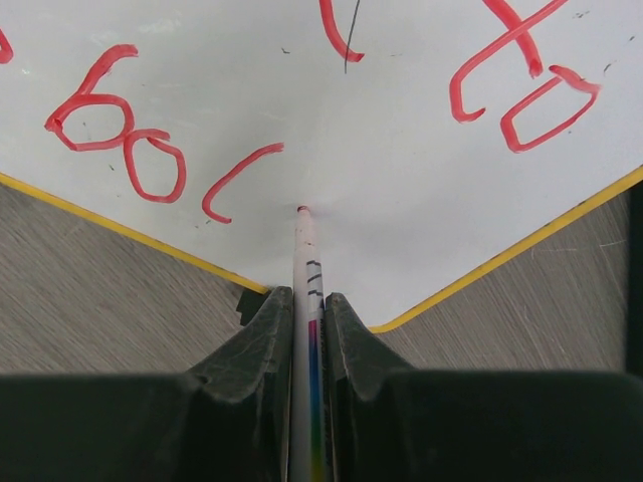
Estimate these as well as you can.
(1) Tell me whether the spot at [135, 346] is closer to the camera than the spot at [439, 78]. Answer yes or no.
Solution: No.
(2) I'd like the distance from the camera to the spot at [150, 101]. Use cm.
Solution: 15.4 centimeters.
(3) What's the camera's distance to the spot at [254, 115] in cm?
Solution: 15.4 centimeters.
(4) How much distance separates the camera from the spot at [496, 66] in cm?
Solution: 13.4 centimeters.
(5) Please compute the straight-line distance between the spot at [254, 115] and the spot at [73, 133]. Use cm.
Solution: 7.3 centimeters.
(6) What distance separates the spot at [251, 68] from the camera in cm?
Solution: 14.2 centimeters.
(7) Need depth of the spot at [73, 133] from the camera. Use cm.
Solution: 16.6 centimeters.
